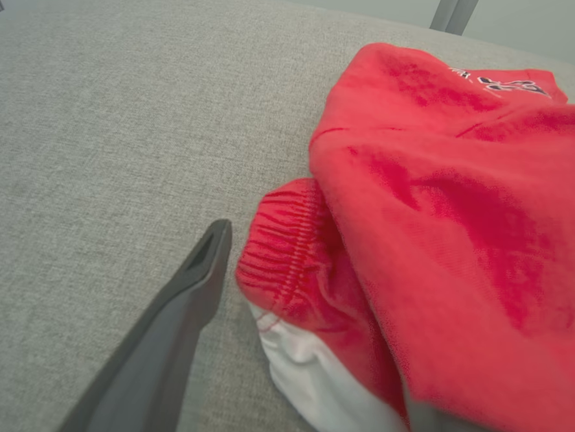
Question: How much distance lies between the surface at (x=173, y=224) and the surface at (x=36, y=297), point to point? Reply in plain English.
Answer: That's roughly 2.2 inches.

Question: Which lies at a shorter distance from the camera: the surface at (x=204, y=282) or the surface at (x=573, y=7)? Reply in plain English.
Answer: The surface at (x=204, y=282), it seems.

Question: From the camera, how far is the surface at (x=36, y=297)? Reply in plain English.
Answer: That's 4.6 inches.

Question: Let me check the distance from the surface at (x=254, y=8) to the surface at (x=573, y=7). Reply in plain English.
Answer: It comes to 25.0 inches.

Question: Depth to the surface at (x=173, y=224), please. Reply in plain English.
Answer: Estimated at 5.4 inches.

